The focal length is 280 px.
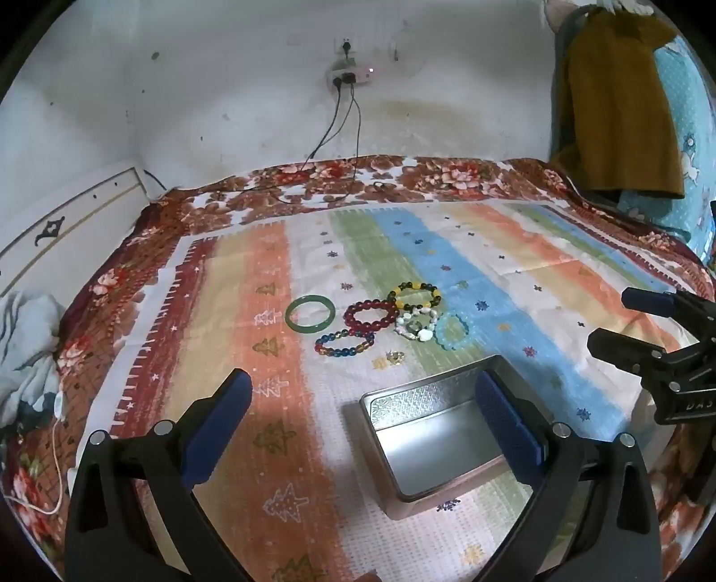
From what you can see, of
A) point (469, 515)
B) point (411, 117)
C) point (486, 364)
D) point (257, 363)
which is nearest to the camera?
point (469, 515)

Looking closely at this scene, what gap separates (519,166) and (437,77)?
0.57m

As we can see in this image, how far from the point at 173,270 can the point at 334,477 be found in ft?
1.81

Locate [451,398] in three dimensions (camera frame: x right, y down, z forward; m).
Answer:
(0.088, 0.101, 0.248)

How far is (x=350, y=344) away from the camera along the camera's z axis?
34.4 cm

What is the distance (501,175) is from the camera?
101.0 centimetres

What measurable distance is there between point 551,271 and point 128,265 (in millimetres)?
1018

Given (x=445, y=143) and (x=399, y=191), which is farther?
(x=445, y=143)

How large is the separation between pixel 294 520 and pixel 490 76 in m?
1.60

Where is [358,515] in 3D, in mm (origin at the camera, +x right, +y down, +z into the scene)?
(-3, 179, 172)

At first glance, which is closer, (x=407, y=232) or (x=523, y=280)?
(x=523, y=280)

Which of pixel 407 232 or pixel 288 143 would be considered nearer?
pixel 407 232

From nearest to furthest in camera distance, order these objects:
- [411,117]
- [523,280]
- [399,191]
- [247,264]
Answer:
[523,280]
[247,264]
[399,191]
[411,117]

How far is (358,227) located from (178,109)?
0.98 m

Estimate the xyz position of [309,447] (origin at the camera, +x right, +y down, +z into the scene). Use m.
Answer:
(-0.049, 0.141, 0.225)

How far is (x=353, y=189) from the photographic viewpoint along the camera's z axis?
0.90 m

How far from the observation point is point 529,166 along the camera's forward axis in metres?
1.05

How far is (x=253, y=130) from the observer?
2.986ft

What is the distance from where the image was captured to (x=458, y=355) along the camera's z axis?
1.067 feet

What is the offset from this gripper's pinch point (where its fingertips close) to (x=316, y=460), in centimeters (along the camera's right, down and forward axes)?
(-4.1, 11.4, 8.4)

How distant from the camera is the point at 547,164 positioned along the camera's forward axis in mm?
1061

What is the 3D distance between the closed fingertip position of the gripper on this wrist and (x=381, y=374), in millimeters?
185

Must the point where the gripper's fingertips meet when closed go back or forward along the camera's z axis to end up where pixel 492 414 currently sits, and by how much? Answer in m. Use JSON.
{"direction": "back", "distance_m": 0.042}

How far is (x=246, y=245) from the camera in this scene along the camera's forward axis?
23.38 inches

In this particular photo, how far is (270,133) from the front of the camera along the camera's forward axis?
93.5cm

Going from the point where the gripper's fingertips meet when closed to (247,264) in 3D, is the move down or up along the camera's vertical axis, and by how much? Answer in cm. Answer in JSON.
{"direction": "up", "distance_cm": 9.9}

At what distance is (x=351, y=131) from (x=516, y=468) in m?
1.20
